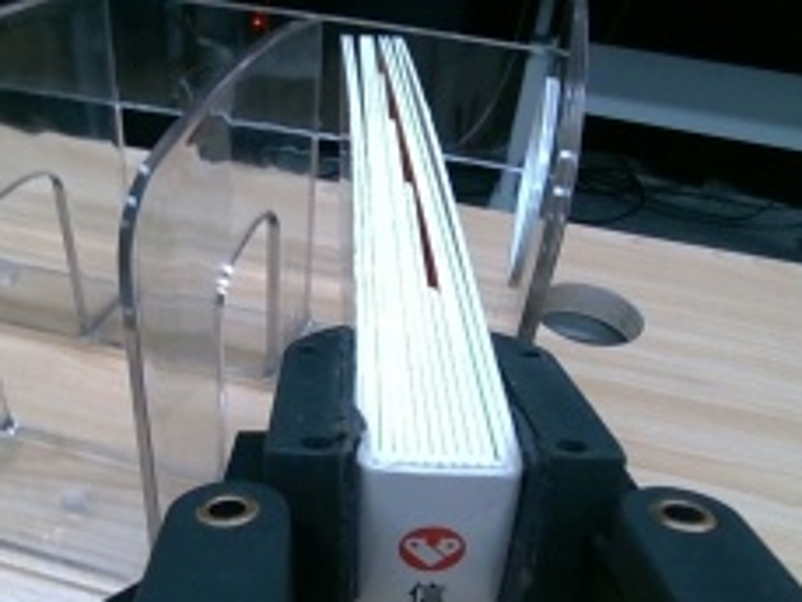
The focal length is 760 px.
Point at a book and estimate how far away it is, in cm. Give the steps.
Position in the image: (439, 449)
Opposite edges: (364, 413), (511, 412)
Apparent size = sqrt((511 - 364)^2 + (413 - 412)^2) = 147 px
Real size ≈ 1.6 cm
Depth = focal length * real size / apparent size = 760 * 1.6 / 147 = 8.3 cm
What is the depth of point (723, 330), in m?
0.34
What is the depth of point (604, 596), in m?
0.07
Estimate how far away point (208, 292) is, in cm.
20.0
